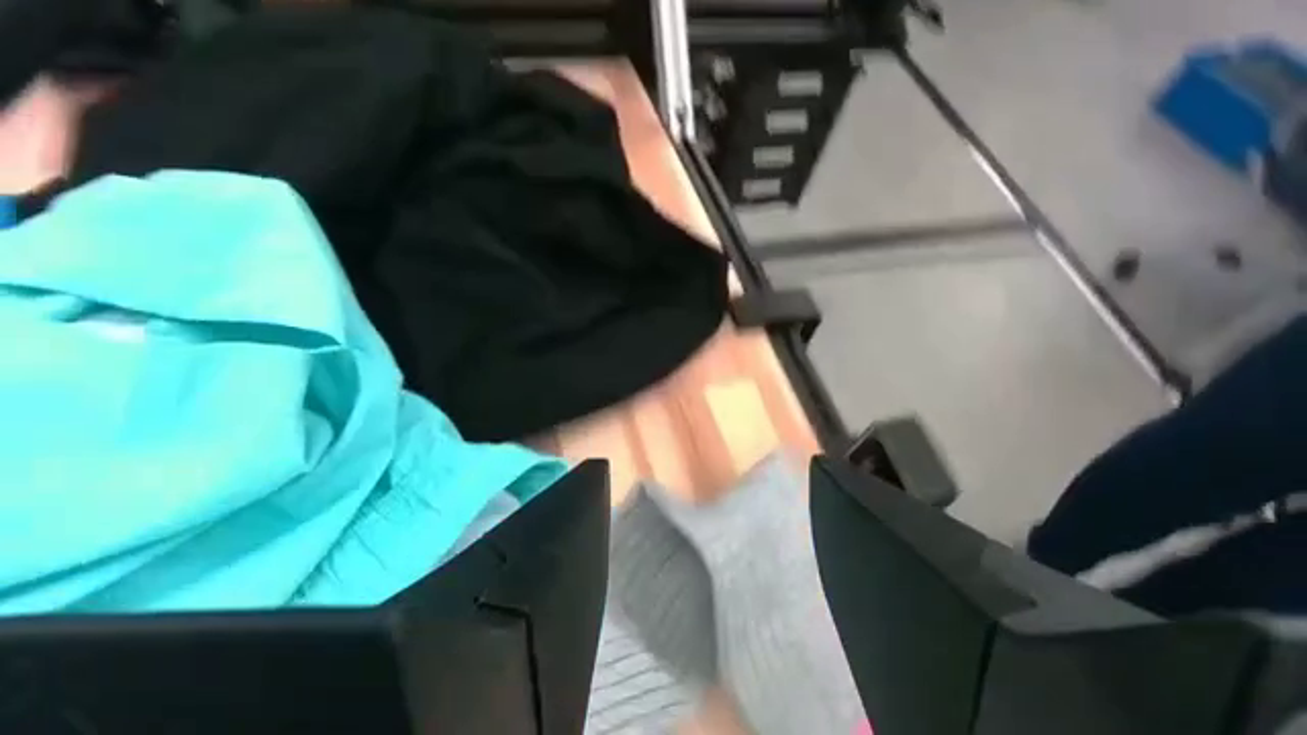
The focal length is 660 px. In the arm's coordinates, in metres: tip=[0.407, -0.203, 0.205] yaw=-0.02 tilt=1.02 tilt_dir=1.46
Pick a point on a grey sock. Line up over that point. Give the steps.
Grey sock: pixel (721, 597)
Where the gripper would land: (625, 695)
Gap right in the image ≈ 0.042 m
Gap up in the image ≈ 0.046 m
Image right, in the arm's axes = (cos(yaw), sin(yaw)) = (cos(-0.02), sin(-0.02)) = (1.000, -0.020)
Image up, in the arm's axes = (-sin(yaw), cos(yaw)) = (0.020, 1.000)
Move = gap right × image right + gap up × image up = 0.042 × (1.000, -0.020) + 0.046 × (0.020, 1.000) = (0.043, 0.045) m
New position = tip + move = (0.407, -0.203) + (0.043, 0.045) = (0.450, -0.158) m
Distance to move = √(0.043² + 0.045²) = 0.062 m
Already lined up (within 0.02 m)? 0.062 ≥ 0.02, so no
